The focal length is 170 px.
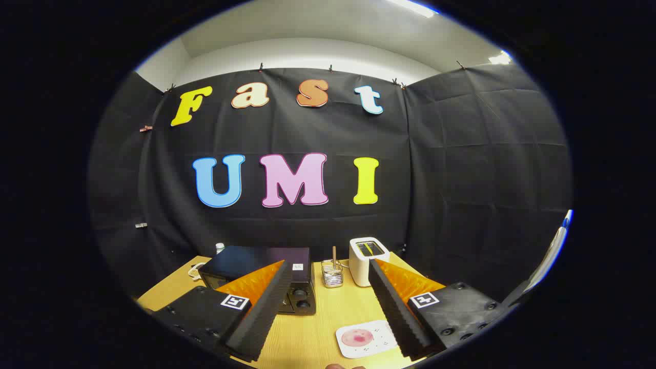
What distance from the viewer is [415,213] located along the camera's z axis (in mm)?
1065

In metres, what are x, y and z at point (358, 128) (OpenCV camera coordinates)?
(0.165, -0.454, 0.991)

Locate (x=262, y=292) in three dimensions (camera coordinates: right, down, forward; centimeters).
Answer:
(-4.5, 7.5, 8.3)

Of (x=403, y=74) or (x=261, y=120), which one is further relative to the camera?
(x=403, y=74)

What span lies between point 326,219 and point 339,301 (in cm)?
55.4

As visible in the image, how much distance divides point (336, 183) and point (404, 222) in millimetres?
589

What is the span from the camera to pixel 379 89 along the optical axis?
1.036 metres

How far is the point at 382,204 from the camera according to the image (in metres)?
1.041

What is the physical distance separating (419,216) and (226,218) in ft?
3.974

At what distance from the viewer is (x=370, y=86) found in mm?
1017

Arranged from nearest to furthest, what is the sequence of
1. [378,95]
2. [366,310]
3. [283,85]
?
1. [366,310]
2. [283,85]
3. [378,95]

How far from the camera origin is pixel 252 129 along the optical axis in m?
0.822

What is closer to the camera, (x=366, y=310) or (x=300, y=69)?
(x=366, y=310)

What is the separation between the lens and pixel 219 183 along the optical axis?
0.781 metres

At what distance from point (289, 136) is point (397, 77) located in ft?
3.882

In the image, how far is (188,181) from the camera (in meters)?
0.716

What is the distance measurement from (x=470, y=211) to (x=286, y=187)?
3.424ft

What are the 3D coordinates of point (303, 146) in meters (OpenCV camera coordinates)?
(-0.165, -0.289, 0.904)

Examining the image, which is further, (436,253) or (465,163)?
(436,253)

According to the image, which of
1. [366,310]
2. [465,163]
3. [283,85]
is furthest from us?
[283,85]

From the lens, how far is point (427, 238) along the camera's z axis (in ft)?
3.144

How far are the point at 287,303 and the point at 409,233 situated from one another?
1.019 m

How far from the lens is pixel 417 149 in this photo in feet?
3.400
